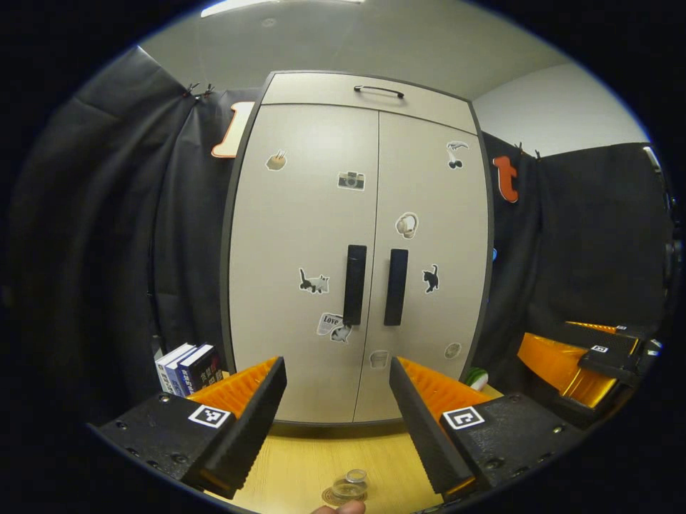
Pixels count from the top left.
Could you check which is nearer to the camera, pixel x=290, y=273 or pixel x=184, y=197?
pixel x=290, y=273
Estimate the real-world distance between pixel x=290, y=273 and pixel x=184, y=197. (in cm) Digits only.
60.8
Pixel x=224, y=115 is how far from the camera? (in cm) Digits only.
63.9
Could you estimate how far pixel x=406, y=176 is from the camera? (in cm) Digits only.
38.6
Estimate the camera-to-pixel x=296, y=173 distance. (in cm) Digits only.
35.7
